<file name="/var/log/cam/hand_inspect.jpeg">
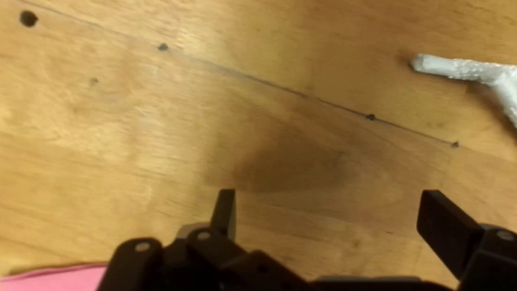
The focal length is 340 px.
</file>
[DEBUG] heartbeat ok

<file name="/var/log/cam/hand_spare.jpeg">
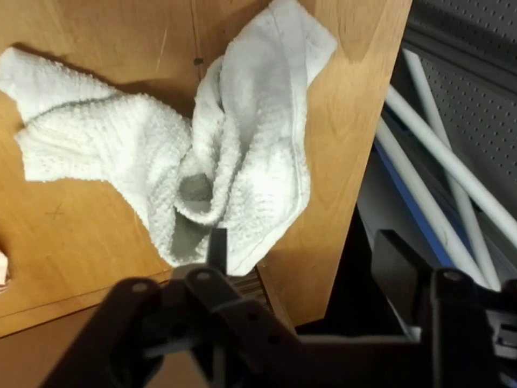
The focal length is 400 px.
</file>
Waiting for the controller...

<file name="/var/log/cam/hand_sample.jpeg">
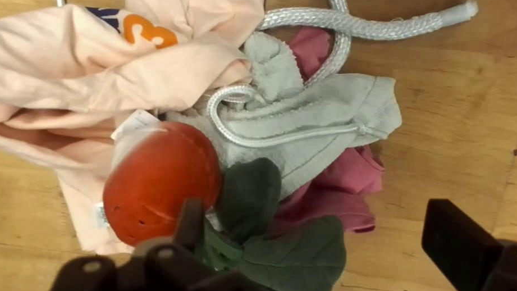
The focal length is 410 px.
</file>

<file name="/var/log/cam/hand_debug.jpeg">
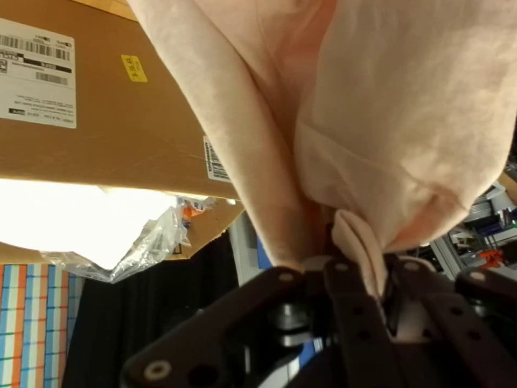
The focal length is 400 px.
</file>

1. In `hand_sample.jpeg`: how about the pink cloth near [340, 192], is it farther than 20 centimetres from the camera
yep
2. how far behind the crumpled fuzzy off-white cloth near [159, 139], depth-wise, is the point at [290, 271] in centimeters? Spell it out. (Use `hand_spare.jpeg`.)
twenty-six centimetres
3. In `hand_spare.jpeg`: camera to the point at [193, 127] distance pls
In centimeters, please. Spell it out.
twenty-four centimetres
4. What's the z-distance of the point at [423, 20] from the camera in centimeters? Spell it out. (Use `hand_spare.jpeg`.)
one hundred five centimetres
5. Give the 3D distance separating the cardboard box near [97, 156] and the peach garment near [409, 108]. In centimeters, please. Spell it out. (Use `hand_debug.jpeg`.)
forty-four centimetres
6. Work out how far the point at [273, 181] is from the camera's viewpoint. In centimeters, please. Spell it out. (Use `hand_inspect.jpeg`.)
twenty-three centimetres
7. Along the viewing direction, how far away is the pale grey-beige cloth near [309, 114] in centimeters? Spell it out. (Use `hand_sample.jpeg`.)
twenty-nine centimetres
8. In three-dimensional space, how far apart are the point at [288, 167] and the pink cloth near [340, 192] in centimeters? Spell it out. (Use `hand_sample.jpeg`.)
seven centimetres
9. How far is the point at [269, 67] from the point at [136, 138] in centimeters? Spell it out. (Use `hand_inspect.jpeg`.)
ten centimetres
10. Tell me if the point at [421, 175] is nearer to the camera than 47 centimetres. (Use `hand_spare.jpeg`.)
nope
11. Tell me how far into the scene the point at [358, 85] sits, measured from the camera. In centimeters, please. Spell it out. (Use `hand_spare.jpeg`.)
thirty-two centimetres
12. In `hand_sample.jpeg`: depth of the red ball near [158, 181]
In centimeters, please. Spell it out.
twenty-three centimetres
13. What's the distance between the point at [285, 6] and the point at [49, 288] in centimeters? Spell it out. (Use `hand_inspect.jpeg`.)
twenty-three centimetres
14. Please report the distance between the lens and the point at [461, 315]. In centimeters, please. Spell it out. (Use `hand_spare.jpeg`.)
ten centimetres
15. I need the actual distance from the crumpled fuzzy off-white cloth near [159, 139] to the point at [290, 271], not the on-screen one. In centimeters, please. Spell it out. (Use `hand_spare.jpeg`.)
thirty centimetres
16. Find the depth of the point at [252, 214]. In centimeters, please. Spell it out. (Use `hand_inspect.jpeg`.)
twenty-three centimetres
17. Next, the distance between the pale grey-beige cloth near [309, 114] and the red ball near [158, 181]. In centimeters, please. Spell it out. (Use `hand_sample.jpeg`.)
twelve centimetres
